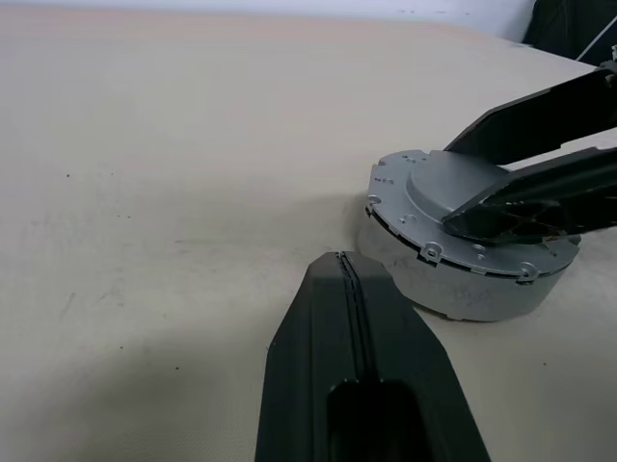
Q1. Guess how far the spot at 162,283 is from the lens. Tell me briefly.
A1. Roughly 15.5cm from the viewpoint.

Q2. The spot at 64,306 and the spot at 103,417: which one is nearer to the camera? Tell me briefly.
A2. the spot at 103,417

Q3. What depth does the camera see the spot at 539,312 at? Tell me briefly.
A3. It's about 16.8cm away.

Q4. Give me the range from the camera to the spot at 352,329. Tell me briefly.
A4. It's roughly 6.5cm from the lens.

Q5. Who's farther from the camera here, the spot at 519,348 or the spot at 72,224? Tell me briefly.
A5. I think the spot at 72,224.

